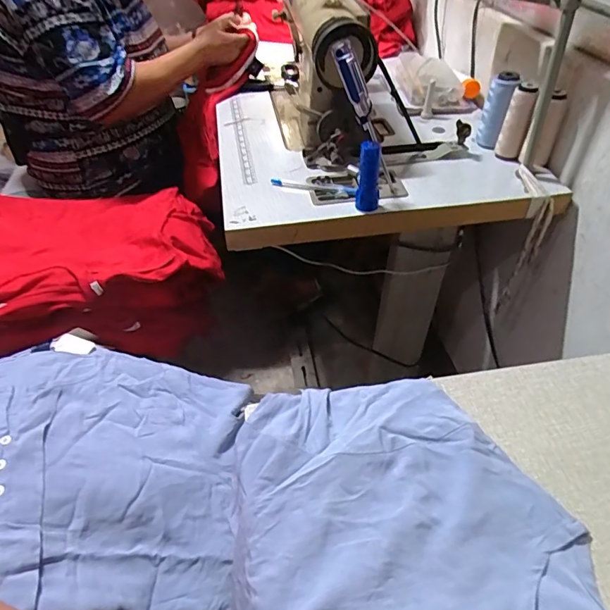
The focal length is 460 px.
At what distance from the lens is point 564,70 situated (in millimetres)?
692

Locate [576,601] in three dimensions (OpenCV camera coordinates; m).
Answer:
(0.184, 0.201, 0.310)

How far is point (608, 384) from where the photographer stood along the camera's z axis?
448mm

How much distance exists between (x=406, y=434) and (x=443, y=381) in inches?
3.14

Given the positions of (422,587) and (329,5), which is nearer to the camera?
(422,587)

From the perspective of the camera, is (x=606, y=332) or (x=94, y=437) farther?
(x=606, y=332)

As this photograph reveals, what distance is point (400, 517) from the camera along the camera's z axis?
34.8cm

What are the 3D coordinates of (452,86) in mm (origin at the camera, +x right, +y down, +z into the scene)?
(297, -439, 923)

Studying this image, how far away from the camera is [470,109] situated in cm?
93.2

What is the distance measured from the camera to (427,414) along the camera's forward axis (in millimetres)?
413

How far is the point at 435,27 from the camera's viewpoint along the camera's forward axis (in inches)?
43.50

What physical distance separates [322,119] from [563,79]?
1.210 feet

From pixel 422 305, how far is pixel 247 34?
68.0 cm

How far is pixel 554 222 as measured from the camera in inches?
30.09

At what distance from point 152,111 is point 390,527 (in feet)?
3.126

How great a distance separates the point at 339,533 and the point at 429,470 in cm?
8.9

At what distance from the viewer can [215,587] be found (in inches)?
19.28

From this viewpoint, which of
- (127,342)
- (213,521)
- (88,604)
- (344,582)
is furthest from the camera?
(127,342)

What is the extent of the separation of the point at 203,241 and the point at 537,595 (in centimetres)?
75.8

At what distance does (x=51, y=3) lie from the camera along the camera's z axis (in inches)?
30.07

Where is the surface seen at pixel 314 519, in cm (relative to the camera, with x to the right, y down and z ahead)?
(0.7, 16.4, 35.0)

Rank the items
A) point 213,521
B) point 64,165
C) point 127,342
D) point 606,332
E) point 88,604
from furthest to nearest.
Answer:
point 64,165
point 127,342
point 606,332
point 213,521
point 88,604

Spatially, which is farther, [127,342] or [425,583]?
[127,342]
